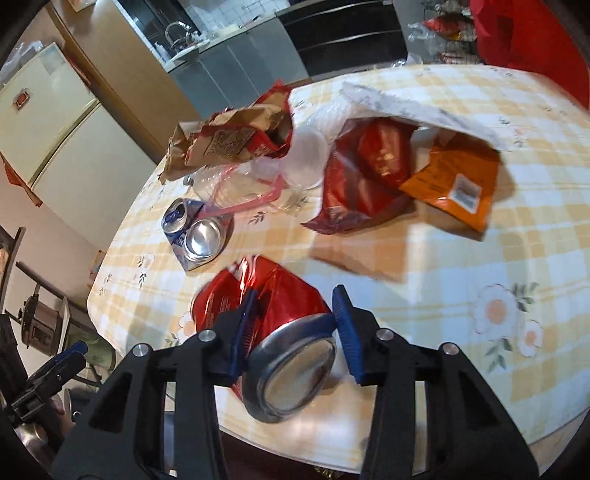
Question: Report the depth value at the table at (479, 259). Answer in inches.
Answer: Maybe 4.9 inches.

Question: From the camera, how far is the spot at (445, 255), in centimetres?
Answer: 14.0 centimetres from the camera.

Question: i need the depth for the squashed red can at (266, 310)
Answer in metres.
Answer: It's about 0.100 metres away.

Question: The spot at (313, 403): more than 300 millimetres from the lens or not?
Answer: no

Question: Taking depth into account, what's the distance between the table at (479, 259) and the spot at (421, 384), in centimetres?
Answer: Roughly 9.7 centimetres in a straight line.

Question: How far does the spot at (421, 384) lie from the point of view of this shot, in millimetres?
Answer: Looks like 101 millimetres.

